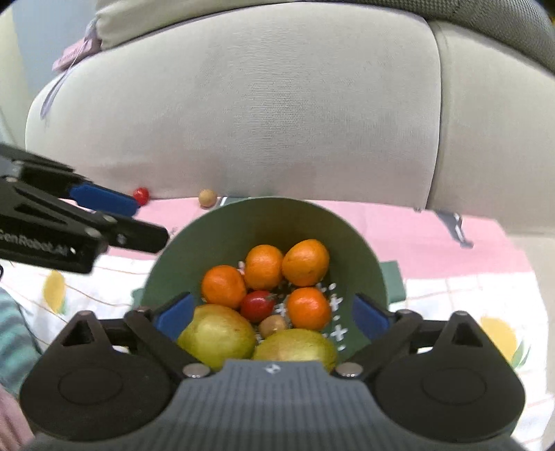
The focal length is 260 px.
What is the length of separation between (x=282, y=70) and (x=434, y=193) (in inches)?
9.50

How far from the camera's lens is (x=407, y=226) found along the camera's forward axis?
282 mm

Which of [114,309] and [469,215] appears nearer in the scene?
[114,309]

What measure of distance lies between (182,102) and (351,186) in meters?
0.241

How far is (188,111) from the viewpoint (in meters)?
0.290

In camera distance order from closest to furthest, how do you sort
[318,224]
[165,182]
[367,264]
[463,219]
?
[367,264]
[318,224]
[463,219]
[165,182]

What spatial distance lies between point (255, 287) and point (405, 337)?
149mm

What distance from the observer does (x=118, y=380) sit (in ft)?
0.147

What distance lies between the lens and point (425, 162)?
0.275 meters

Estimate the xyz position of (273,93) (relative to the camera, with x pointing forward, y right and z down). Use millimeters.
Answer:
(269, -10, -160)

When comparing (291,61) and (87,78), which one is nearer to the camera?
(291,61)

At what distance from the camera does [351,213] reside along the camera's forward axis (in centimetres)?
30.1

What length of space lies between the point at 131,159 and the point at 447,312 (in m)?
0.442

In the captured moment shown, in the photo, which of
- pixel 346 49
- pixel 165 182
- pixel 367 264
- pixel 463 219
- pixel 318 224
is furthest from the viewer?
pixel 165 182

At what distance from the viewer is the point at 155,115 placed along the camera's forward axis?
29.6 centimetres

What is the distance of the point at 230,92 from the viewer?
274 millimetres

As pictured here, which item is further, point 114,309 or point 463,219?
point 463,219

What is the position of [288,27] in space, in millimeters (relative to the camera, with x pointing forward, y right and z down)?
(237, 7, -243)

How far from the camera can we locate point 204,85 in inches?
10.79

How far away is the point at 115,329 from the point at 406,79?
337 millimetres

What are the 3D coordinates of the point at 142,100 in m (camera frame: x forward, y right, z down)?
(0.290, -0.196, -0.183)

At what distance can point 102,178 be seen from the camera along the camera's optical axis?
0.353 meters

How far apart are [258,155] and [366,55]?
18.1 centimetres
